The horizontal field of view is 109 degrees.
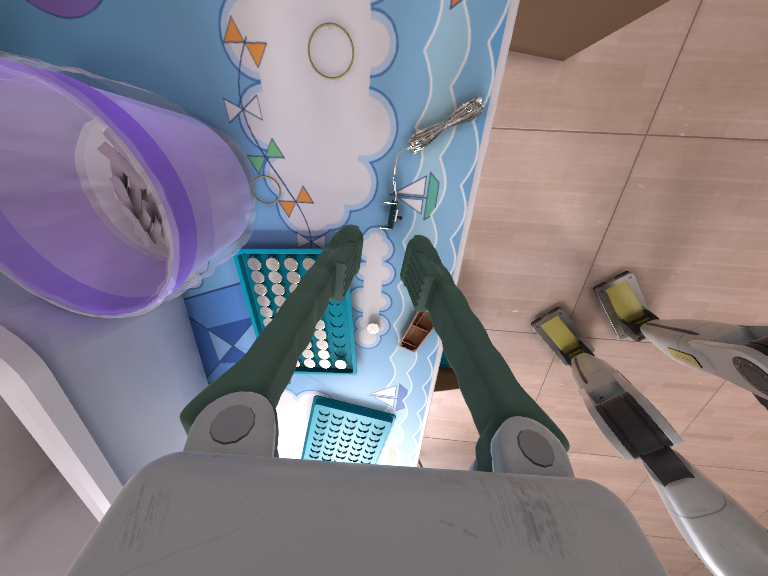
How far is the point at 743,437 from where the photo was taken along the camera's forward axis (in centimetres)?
108.4

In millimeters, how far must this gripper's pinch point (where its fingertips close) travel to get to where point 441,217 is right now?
65

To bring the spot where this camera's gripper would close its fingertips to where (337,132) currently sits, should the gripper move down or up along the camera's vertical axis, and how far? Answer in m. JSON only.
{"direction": "up", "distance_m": 0.086}

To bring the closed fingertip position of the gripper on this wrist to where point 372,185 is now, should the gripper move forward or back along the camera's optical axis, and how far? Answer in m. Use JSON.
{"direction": "forward", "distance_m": 0.028}

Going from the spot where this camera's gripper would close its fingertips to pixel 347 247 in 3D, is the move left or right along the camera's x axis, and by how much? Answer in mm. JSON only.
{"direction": "left", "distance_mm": 19}

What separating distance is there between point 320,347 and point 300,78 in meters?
0.212

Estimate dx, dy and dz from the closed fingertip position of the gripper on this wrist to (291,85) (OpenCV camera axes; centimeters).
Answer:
(-5.9, -11.1, 0.5)

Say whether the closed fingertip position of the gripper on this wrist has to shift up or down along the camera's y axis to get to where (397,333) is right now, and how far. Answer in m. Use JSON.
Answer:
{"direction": "down", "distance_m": 0.064}

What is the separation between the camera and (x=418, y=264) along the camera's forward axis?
0.150 metres

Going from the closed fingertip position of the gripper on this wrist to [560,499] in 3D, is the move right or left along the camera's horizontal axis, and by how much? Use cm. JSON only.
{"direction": "right", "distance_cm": 3.5}

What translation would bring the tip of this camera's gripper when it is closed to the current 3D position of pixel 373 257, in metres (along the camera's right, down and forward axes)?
(-0.008, -0.004, 0.054)

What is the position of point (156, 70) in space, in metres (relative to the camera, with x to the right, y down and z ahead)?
(-0.150, -0.144, 0.182)

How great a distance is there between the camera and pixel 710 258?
789mm

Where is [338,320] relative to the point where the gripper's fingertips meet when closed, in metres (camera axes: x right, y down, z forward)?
(-0.042, 0.052, 0.082)

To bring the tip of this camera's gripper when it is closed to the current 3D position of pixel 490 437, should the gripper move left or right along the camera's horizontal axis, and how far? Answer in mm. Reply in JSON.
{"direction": "right", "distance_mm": 32}

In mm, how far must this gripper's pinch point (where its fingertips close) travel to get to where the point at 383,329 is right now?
105

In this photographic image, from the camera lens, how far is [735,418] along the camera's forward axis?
3.427 feet

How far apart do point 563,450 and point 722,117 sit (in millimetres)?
1035

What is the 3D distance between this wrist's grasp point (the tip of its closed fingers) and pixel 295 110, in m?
0.115

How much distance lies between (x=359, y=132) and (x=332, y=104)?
0.024m
